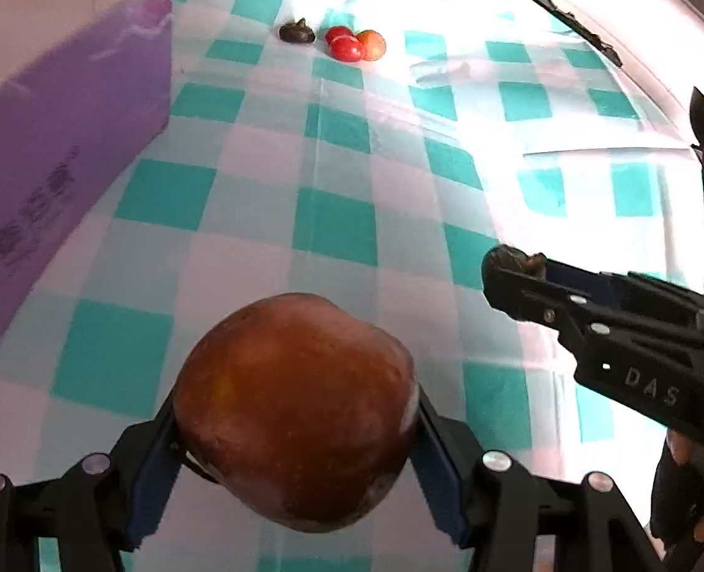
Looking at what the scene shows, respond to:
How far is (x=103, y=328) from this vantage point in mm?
161

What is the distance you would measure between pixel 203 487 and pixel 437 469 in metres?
0.115

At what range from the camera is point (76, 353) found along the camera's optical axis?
0.490 feet

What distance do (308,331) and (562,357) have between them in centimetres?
24.6

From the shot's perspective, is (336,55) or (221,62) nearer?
(221,62)

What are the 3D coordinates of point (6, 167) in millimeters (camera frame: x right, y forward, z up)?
(-135, 101, 50)

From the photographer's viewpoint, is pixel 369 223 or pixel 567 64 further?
pixel 567 64

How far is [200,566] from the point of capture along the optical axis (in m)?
0.125

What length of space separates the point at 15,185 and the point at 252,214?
0.140 m

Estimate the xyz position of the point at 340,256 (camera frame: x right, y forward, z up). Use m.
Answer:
(-0.007, 0.232, 0.018)

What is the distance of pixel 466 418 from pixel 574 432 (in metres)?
0.103

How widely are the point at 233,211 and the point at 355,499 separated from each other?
0.187 metres

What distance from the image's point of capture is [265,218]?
228 mm

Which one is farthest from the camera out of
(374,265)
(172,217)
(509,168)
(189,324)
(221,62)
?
(509,168)

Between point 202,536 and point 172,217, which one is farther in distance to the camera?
point 172,217

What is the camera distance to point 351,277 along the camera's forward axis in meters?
0.227

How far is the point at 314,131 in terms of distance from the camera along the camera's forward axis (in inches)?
11.37

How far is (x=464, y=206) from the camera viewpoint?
30.2 centimetres

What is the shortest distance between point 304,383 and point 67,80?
0.161m

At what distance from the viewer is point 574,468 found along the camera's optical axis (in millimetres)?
215

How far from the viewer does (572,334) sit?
0.388ft

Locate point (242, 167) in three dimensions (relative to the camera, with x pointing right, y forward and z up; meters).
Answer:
(-0.073, 0.244, 0.081)

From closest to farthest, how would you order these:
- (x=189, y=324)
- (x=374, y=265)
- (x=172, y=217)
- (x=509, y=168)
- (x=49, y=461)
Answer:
(x=49, y=461) < (x=189, y=324) < (x=172, y=217) < (x=374, y=265) < (x=509, y=168)
